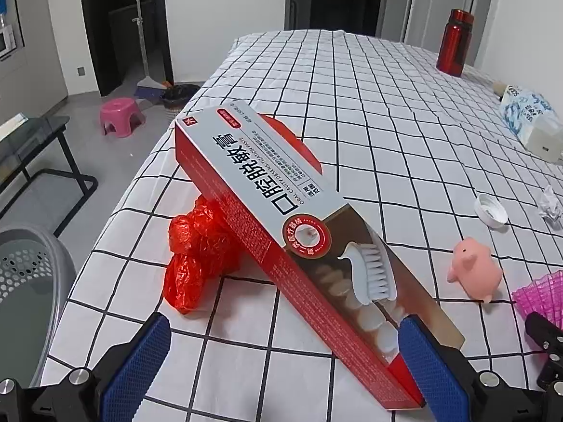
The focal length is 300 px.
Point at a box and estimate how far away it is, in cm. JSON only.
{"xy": [309, 249], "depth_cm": 14.1}
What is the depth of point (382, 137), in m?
0.330
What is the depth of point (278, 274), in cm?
15.3
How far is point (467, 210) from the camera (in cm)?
25.6
